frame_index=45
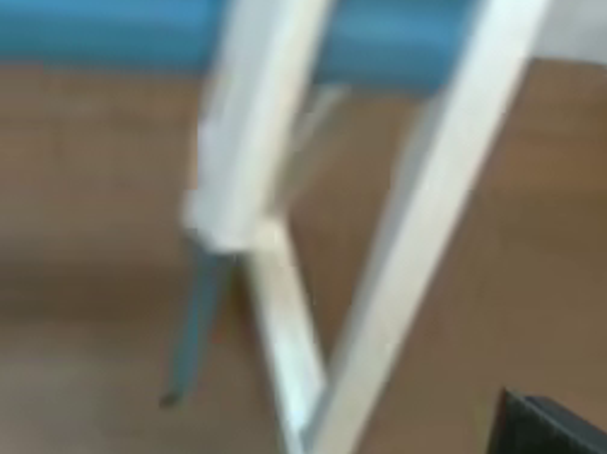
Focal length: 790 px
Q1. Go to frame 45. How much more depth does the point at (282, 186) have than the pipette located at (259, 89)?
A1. 211 mm

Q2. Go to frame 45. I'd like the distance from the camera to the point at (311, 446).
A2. 382 mm

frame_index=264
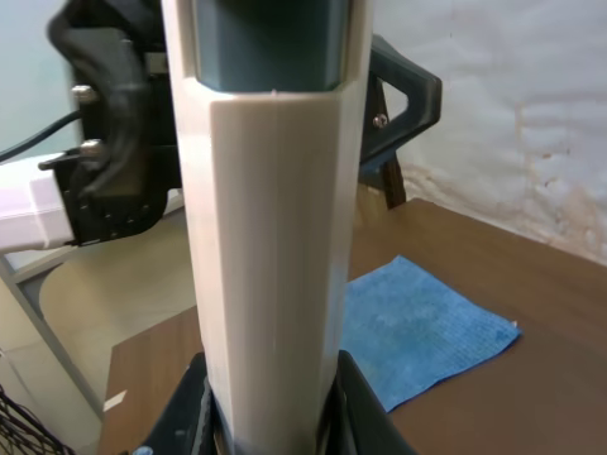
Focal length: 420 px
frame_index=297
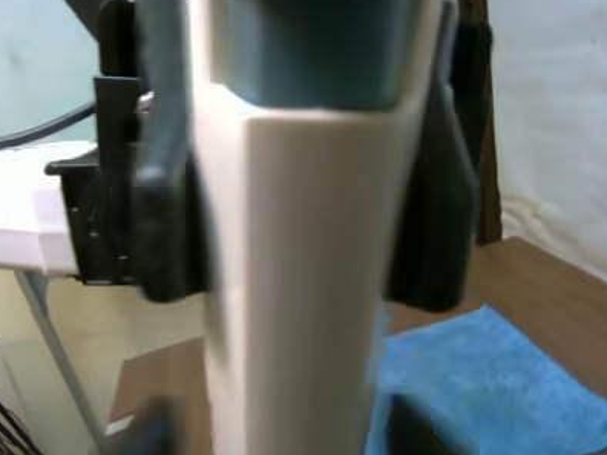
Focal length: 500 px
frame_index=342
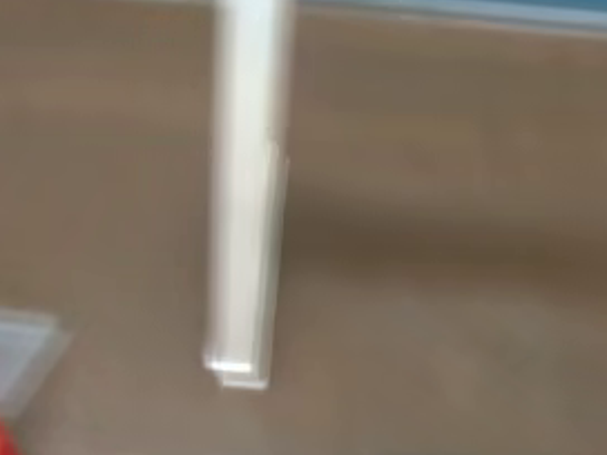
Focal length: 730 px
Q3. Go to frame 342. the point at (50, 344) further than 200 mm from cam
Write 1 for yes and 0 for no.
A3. 1

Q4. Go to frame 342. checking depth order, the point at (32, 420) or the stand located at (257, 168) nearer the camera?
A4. The stand located at (257, 168)

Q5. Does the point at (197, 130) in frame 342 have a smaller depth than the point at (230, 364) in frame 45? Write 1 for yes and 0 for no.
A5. 0

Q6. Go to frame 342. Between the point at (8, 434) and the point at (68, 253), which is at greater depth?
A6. The point at (68, 253)

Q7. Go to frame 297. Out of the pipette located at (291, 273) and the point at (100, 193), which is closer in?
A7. The pipette located at (291, 273)

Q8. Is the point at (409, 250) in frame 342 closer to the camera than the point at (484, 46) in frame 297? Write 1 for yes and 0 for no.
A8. 0

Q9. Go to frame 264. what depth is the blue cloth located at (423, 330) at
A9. 635 mm

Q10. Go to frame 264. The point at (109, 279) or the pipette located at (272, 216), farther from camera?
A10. The point at (109, 279)

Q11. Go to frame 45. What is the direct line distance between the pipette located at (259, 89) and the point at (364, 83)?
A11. 51 mm

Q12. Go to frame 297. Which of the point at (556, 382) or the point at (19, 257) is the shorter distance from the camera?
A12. The point at (19, 257)

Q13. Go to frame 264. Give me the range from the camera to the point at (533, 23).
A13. 585 mm

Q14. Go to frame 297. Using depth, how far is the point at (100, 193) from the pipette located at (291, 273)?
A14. 189 mm

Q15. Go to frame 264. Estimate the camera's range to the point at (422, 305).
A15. 685 mm

